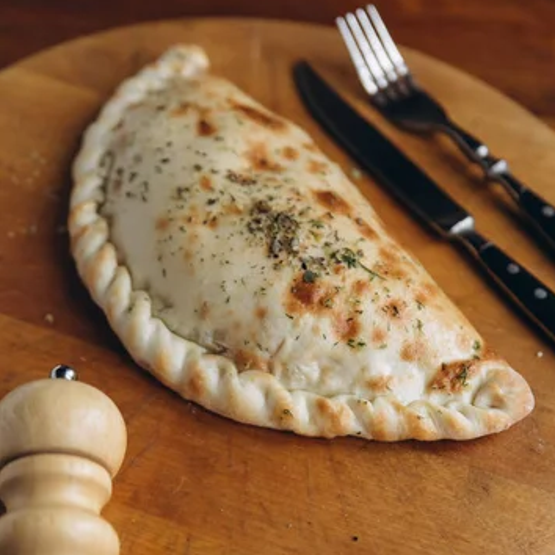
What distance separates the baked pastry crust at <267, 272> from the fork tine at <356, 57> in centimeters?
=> About 17.1 centimetres.
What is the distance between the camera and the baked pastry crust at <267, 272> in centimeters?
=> About 63.5 centimetres from the camera.
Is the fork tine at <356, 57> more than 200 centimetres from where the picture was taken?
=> No.
